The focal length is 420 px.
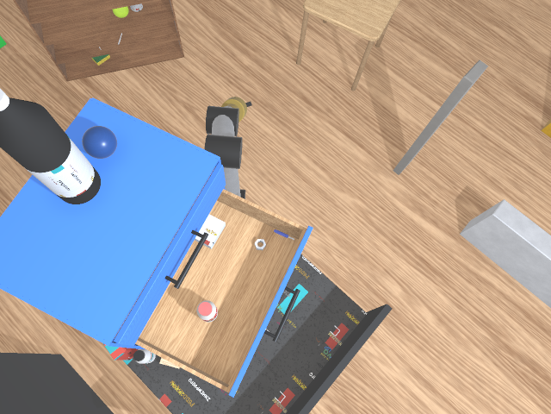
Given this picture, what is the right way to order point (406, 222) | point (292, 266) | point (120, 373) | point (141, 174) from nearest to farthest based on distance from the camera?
point (141, 174) < point (292, 266) < point (120, 373) < point (406, 222)

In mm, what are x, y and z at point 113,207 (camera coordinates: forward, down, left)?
(857, 1, 328)

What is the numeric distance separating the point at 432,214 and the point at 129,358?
5.710 ft

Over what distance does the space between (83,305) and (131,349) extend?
0.510m

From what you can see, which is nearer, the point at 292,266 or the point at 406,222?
the point at 292,266

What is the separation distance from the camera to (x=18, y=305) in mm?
2071

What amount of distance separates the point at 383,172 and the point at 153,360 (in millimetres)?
1628

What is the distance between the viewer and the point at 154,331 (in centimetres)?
100.7

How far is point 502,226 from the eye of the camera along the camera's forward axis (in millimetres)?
2013

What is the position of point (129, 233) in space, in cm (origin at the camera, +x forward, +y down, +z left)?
(84.1, 5.2, 29.0)

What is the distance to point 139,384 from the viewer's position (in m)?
1.983

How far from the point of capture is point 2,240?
82.2 cm

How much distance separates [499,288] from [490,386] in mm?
495

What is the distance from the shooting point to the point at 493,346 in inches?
83.84

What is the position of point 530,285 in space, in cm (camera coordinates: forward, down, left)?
(218.7, 40.2, -131.8)

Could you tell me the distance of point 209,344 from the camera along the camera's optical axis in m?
1.004

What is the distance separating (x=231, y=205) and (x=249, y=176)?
127.1cm

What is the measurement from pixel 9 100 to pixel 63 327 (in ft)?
5.758

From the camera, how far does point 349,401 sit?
2.007m

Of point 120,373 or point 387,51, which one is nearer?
point 120,373

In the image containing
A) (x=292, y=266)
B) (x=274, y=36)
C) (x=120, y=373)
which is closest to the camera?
(x=292, y=266)

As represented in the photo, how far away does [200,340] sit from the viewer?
1.006m
